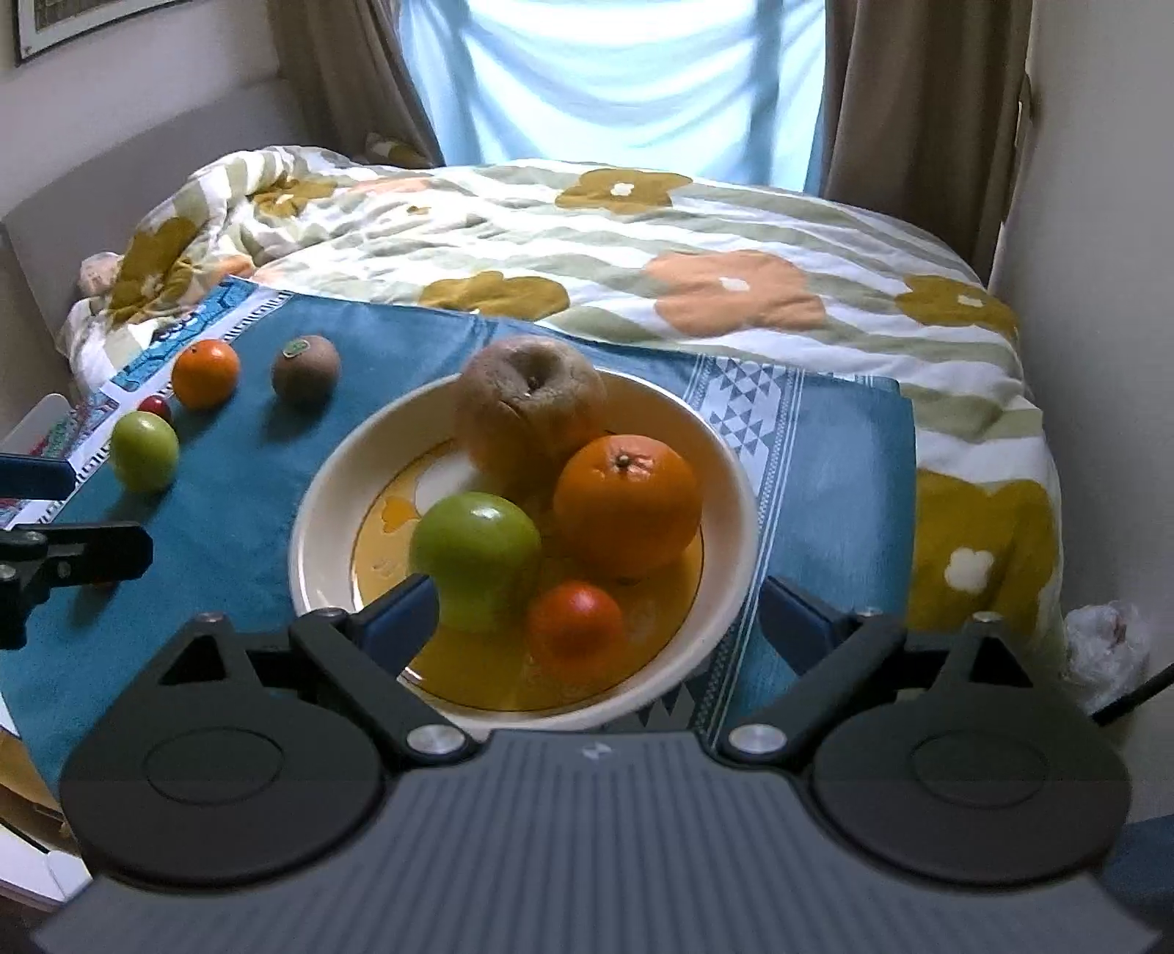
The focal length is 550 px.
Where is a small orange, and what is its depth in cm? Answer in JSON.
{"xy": [205, 372], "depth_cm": 32.4}
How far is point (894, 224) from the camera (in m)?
1.019
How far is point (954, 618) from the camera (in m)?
0.400
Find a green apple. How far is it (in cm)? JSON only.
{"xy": [478, 544], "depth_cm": 19.1}
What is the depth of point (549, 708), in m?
0.187
